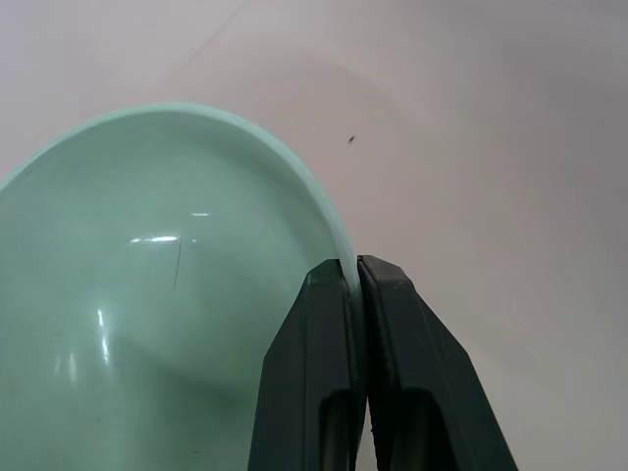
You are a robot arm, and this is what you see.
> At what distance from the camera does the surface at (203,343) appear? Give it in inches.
Approximately 5.2 inches
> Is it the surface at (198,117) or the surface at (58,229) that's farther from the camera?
The surface at (58,229)
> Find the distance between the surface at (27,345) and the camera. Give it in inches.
Approximately 5.2 inches
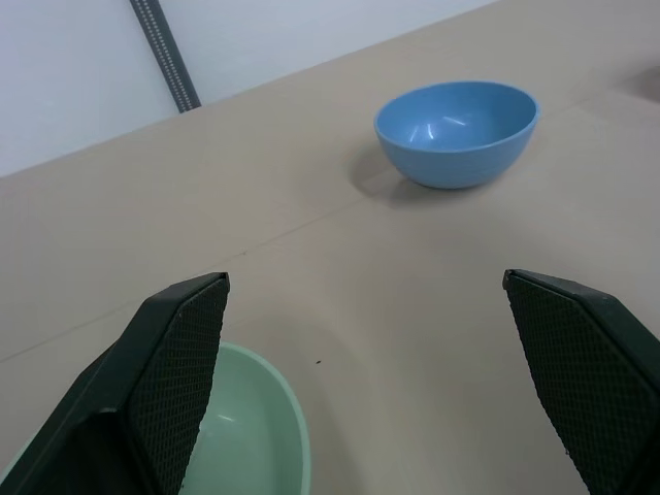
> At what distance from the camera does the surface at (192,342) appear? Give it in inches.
Approximately 3.0 inches
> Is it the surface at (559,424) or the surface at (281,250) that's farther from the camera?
The surface at (281,250)
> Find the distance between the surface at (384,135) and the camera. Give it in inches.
Approximately 13.3 inches
